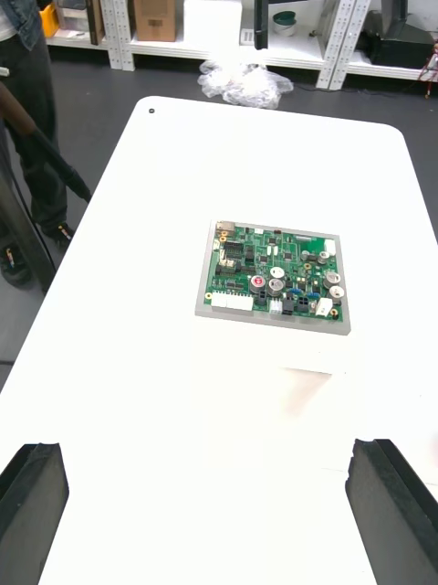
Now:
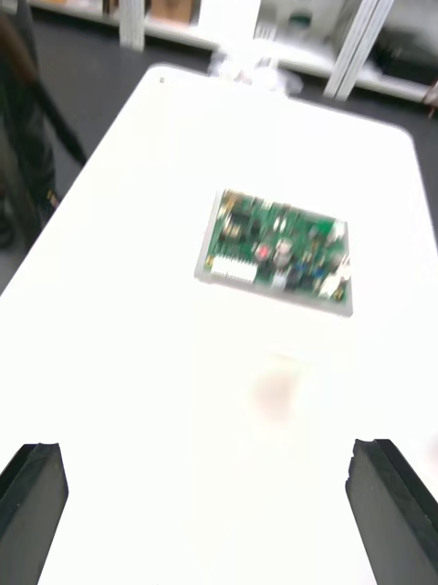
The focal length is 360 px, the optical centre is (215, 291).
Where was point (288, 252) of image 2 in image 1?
[283, 277]
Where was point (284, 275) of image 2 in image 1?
[280, 301]
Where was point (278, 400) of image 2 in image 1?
[291, 416]
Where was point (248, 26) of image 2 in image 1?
[233, 32]
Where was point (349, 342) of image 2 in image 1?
[356, 350]
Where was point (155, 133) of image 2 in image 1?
[150, 165]
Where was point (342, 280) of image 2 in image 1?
[337, 297]
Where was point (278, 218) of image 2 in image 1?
[271, 244]
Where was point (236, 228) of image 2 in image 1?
[231, 259]
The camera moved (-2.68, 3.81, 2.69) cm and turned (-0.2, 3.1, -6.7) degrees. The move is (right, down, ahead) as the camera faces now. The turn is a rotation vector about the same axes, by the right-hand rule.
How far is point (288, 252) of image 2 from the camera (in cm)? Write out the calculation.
Match in image 1: (283, 277)
Lens distortion: small
Corrected for the turn = (283, 277) rotated by (0.2, -3.1, 6.7) degrees = (264, 283)
Shift in y = 283 − 252 = 31 px
Pixels from centre = 283 − 291 = -8 px
Depth = (focal length × move down − pixels from centre × move ahead) / shift = (360 × 3.81 − (-8) × 2.69) / 31 = (1371.6 − (-21.52)) / 31 = 1393.12 / 31 = 44.9 cm
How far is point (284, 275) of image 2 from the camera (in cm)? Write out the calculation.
Match in image 1: (280, 301)
Lens distortion: small
Corrected for the turn = (280, 301) rotated by (0.2, -3.1, 6.7) degrees = (259, 306)
Shift in y = 306 − 275 = 31 px
Pixels from centre = 306 − 291 = 15 px
Depth = (focal length × move down − pixels from centre × move ahead) / shift = (360 × 3.81 − 15 × 2.69) / 31 = (1371.6 − 40.35) / 31 = 1331.25 / 31 = 42.9 cm
